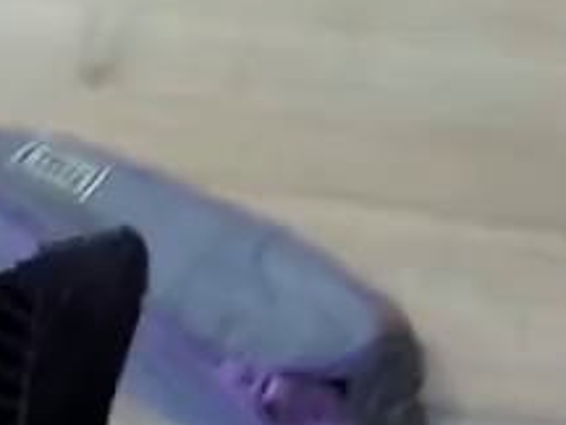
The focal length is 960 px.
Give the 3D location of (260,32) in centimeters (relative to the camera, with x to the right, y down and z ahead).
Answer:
(-1.1, -9.3, 49.4)

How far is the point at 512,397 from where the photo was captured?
1.340 ft

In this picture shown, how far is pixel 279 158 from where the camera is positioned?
0.468 meters

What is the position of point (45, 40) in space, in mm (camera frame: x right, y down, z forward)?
(-126, -92, 520)

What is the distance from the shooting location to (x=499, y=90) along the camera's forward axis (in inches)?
17.93

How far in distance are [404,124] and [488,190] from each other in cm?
5.3

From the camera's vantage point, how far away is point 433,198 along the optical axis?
17.52 inches

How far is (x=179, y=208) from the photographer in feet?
1.374

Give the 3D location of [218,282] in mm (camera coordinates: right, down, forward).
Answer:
(-25, 28, 389)

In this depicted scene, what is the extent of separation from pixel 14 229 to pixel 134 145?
0.101 metres

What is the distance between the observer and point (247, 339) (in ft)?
1.197

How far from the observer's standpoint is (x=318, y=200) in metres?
0.457

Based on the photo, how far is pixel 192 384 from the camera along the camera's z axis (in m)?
0.367

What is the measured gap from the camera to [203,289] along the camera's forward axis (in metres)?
0.385

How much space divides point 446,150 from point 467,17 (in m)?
0.073
